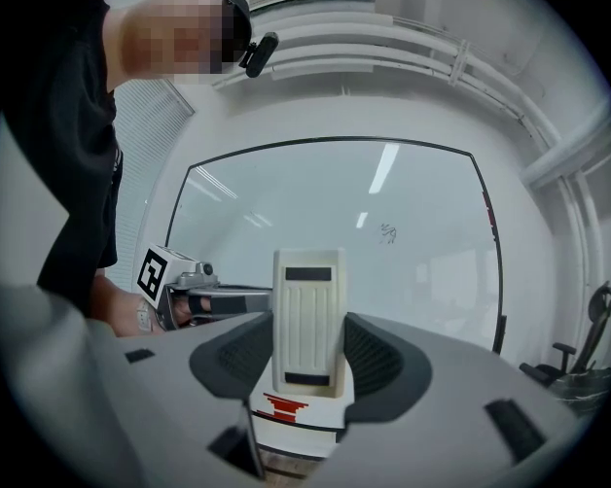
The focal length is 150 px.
1. Depth reading at the eraser near x=309, y=320? Use a full sentence.
Relative to the camera, the eraser near x=309, y=320 sits at a depth of 11.0 cm.
2. Measure how far the eraser near x=309, y=320 and the spot at pixel x=264, y=222 are from each other. Use a full sentence.
Measured point to point, the eraser near x=309, y=320 and the spot at pixel x=264, y=222 are 35.3 cm apart.
3. Need to know the nearer one: the spot at pixel x=264, y=222 or the spot at pixel x=214, y=176. Use a full sentence.
Checking the spot at pixel x=264, y=222 against the spot at pixel x=214, y=176, the one with less depth is the spot at pixel x=264, y=222.
4. Where along the depth axis is the spot at pixel x=322, y=142, counting from the camera? Use a full sentence.
From the lens, the spot at pixel x=322, y=142 is about 43.9 cm away.
5. Which is the closer of the two, the spot at pixel x=431, y=299 or the spot at pixel x=227, y=191? Use a full sentence.
Between the spot at pixel x=227, y=191 and the spot at pixel x=431, y=299, the nearer to the camera turns out to be the spot at pixel x=431, y=299.
6. How much farther than the spot at pixel x=336, y=218 is the spot at pixel x=185, y=167 from the camera? Use a full sentence.
The difference in camera distance, the spot at pixel x=185, y=167 minus the spot at pixel x=336, y=218, is 45.1 cm.
